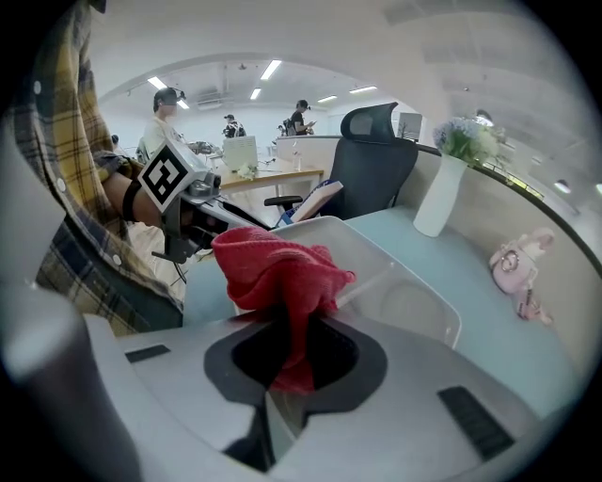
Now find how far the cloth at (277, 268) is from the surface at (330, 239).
Around 138 mm, point to point.
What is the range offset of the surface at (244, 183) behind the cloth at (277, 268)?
The surface at (244, 183) is 719 mm farther back.
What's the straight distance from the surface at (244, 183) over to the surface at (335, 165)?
Approximately 561 mm.
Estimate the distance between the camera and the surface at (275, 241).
That's 96 mm.
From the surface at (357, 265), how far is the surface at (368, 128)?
My estimate is 633 mm.
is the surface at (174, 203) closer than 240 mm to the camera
Yep.
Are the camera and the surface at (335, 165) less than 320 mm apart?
Nope.
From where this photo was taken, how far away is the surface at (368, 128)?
Estimated at 487 mm.
